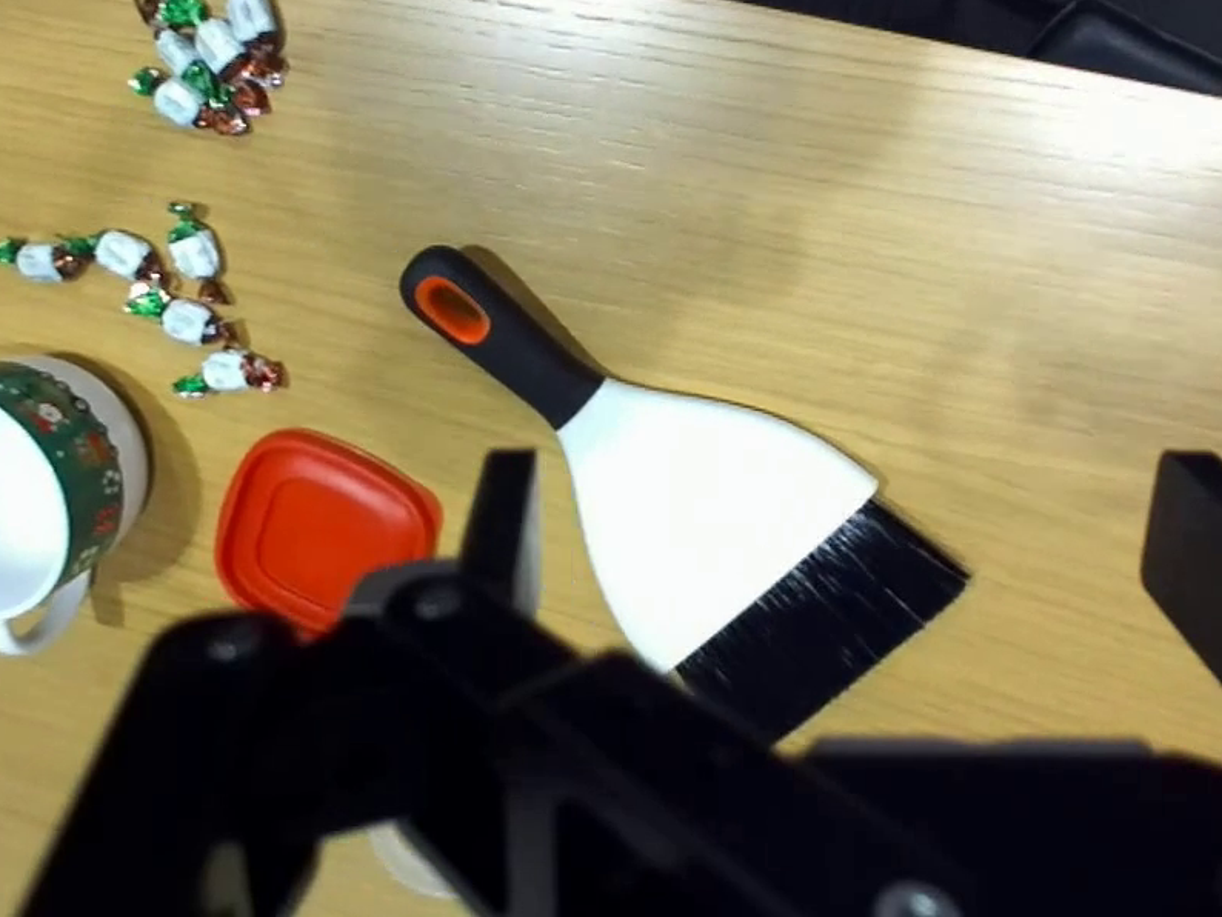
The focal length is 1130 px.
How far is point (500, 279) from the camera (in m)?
0.541
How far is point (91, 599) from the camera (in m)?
0.645
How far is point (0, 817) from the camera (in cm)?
70.7
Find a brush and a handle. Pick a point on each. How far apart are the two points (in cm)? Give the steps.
Brush: pixel (767, 576), depth: about 54.7 cm
Handle: pixel (453, 296), depth: about 52.3 cm
Offset in the image plane: about 20.0 cm
Depth offset = 54.7 - 52.3 = 2.4 cm
Distance = sqrt(offset in the image plane^2 + depth offset^2) = sqrt(20.0^2 + 2.4^2) = 20.1 cm
